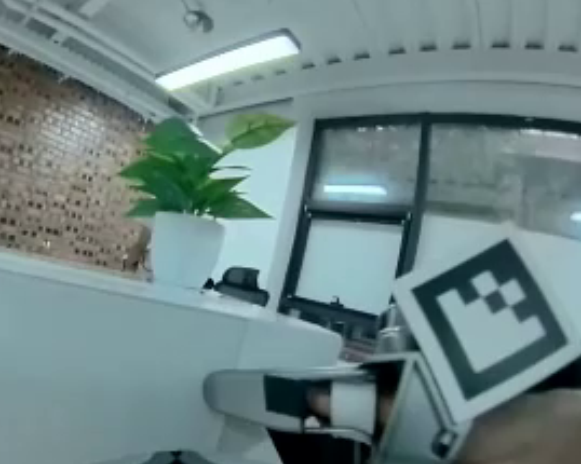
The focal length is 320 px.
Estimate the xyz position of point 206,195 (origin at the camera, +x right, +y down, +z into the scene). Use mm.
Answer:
(-98, -46, 386)

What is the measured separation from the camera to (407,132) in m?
2.73

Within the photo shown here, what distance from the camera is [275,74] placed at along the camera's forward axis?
9.681 feet

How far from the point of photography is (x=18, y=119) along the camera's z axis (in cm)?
190.5

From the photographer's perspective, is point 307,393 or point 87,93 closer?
point 307,393

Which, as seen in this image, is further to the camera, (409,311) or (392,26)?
(392,26)

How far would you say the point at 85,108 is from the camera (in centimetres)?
241.1

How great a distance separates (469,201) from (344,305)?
120.1 cm

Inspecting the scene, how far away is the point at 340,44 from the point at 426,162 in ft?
3.55

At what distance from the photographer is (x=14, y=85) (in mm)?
1858

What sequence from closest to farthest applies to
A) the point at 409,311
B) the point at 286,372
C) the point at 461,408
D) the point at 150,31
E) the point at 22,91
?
the point at 461,408, the point at 409,311, the point at 286,372, the point at 22,91, the point at 150,31

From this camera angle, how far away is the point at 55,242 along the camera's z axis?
2.21m

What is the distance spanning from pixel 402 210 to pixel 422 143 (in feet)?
1.83

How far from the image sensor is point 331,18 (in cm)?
223.8

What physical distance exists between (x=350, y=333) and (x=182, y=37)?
8.790ft

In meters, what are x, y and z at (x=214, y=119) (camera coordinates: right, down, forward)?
(-0.723, -1.172, 3.313)

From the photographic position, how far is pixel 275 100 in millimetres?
3059

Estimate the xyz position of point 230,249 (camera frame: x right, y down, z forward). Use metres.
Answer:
(-0.526, 0.145, 2.883)

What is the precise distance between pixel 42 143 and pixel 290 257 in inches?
88.89

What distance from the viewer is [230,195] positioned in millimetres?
403

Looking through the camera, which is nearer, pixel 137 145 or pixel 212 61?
pixel 212 61

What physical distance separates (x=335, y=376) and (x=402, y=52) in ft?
9.36

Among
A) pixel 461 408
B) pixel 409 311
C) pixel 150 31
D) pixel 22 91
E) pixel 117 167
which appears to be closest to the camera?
pixel 461 408
